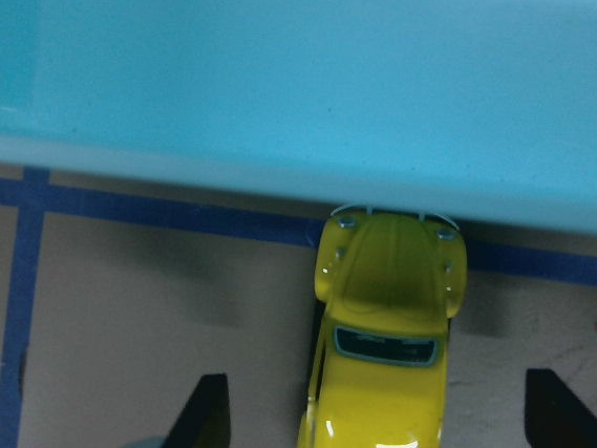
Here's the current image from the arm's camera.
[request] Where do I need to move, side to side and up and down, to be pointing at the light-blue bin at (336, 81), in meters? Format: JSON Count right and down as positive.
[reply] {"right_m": -0.013, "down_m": -0.101}
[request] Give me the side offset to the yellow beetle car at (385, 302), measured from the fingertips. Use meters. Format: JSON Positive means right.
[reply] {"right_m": 0.002}
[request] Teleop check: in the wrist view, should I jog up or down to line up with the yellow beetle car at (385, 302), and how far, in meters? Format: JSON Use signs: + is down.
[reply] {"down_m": -0.032}
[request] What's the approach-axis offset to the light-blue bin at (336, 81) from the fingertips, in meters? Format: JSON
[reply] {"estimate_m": 0.018}
